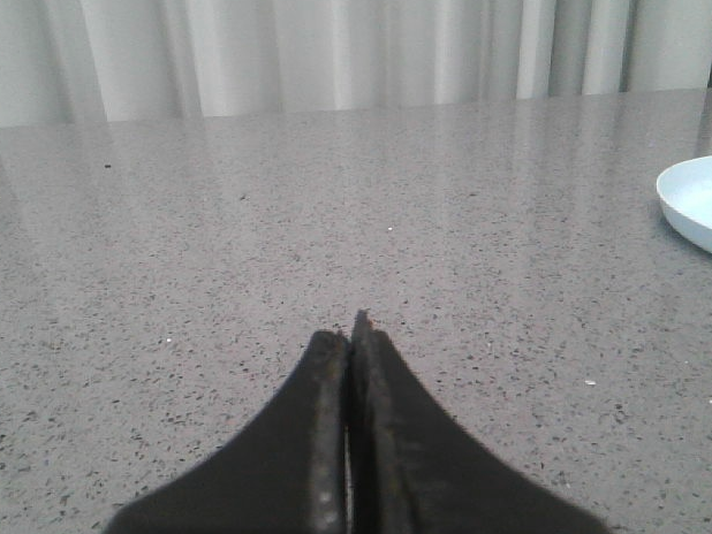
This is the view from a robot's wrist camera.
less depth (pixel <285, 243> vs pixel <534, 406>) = pixel <534, 406>
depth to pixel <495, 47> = 71.4 cm
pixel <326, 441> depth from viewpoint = 7.7 cm
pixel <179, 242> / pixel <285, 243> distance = 7.4 cm
